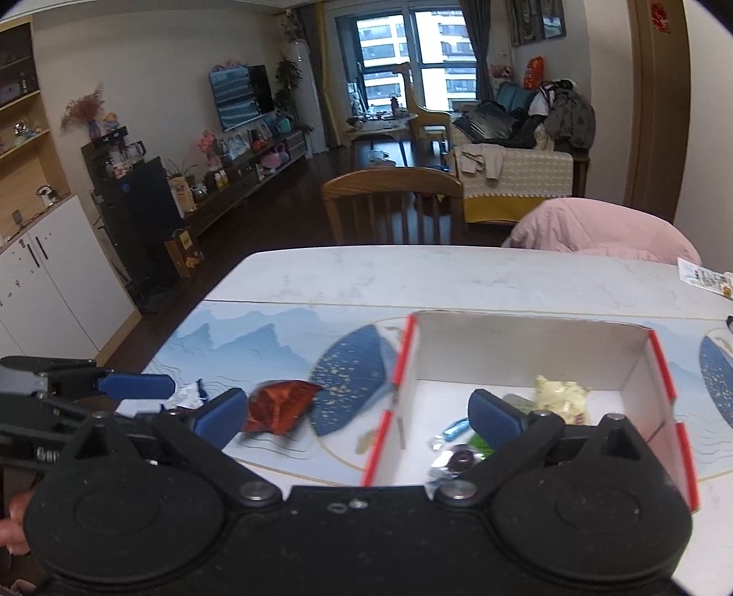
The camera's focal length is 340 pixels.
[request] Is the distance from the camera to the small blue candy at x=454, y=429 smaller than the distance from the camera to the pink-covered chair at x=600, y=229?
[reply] yes
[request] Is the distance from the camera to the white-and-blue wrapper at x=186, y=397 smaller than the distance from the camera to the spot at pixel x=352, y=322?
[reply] yes
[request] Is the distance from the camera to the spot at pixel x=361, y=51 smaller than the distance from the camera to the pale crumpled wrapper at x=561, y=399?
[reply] no
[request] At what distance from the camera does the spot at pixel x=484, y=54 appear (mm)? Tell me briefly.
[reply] The spot at pixel x=484, y=54 lies at roughly 3291 mm from the camera.
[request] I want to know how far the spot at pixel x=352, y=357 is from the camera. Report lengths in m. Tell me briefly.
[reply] In this image, the depth of the spot at pixel x=352, y=357 is roughly 0.464 m.
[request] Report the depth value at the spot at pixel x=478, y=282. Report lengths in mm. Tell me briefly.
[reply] The z-distance from the camera to the spot at pixel x=478, y=282 is 542 mm.
